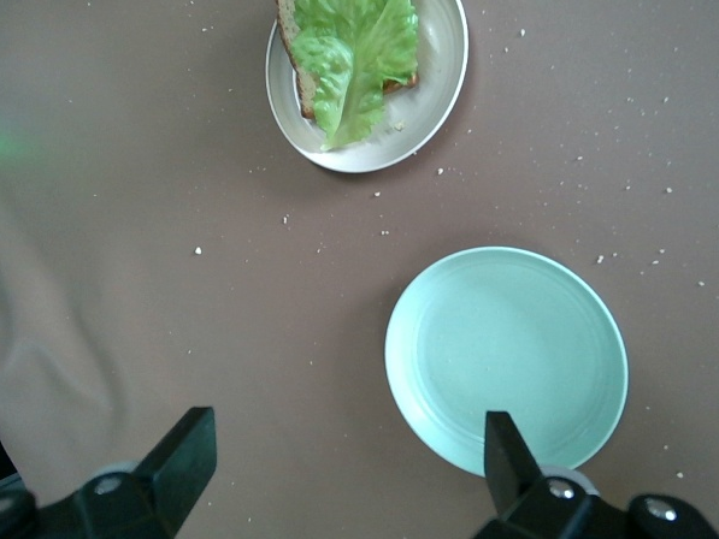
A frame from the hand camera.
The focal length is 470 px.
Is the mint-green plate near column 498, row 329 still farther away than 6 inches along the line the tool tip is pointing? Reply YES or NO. YES.
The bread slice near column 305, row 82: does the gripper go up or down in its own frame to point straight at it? Up.
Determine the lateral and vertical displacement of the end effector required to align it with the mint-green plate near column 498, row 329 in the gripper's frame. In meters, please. Right: 0.111 meters and down: 0.034 meters.
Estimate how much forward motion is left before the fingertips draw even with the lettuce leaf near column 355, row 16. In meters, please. About 0.263 meters.
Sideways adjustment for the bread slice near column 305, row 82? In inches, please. Left: 2.4 inches.
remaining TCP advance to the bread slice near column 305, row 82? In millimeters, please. About 296 millimeters.
